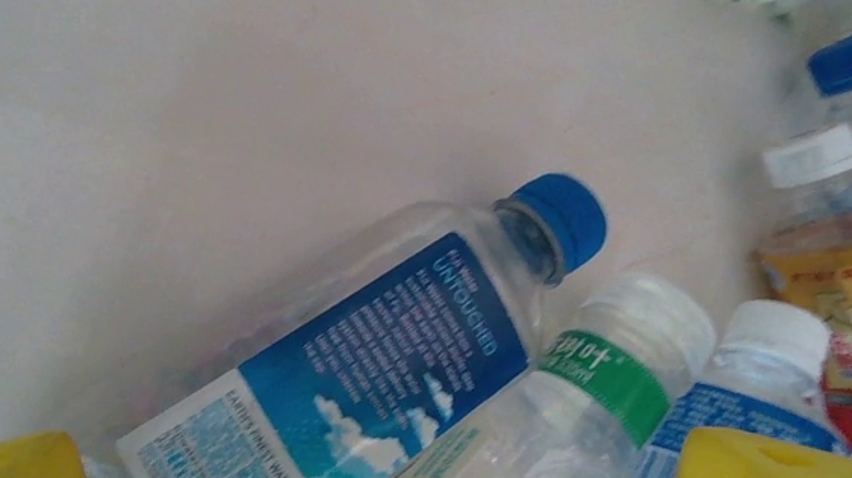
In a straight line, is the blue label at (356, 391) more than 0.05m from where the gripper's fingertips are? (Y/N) N
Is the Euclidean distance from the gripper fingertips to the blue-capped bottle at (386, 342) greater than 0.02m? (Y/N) Y
